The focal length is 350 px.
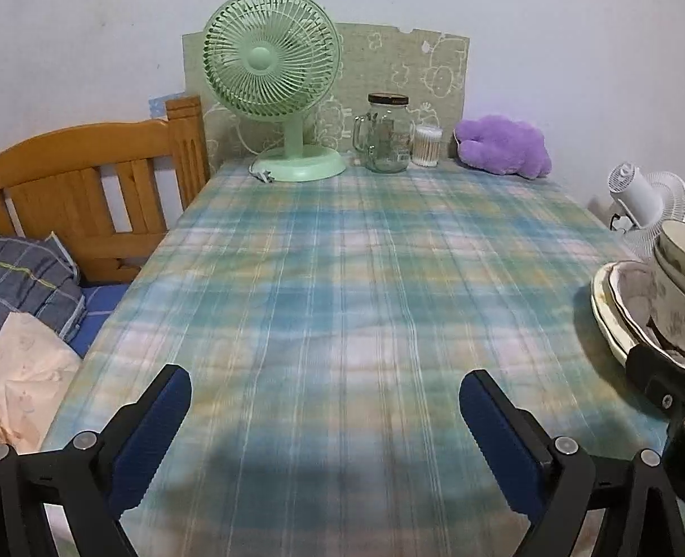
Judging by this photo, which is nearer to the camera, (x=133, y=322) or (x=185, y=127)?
(x=133, y=322)

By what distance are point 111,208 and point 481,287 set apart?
852 mm

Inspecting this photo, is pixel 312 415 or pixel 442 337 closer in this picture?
pixel 312 415

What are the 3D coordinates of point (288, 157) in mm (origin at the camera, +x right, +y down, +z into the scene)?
(-97, -220, 596)

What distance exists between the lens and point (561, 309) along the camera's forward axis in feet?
1.009

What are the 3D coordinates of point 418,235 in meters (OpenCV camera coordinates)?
(0.094, -0.053, 0.421)

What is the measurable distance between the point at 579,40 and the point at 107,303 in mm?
1321

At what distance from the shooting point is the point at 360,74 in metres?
0.614

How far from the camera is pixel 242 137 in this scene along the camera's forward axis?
67.7cm

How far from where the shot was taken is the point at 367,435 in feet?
0.675

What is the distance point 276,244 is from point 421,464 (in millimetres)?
284

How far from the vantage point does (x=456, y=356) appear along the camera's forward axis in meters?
0.261

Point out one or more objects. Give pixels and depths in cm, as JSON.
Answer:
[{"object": "wooden headboard", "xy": [83, 188], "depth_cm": 66.9}]

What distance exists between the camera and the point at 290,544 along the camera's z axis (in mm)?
145

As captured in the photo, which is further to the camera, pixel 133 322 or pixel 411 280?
pixel 411 280

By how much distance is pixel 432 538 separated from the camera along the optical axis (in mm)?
148

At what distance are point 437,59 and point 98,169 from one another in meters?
0.820

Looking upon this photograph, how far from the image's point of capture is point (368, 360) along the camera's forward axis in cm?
25.8
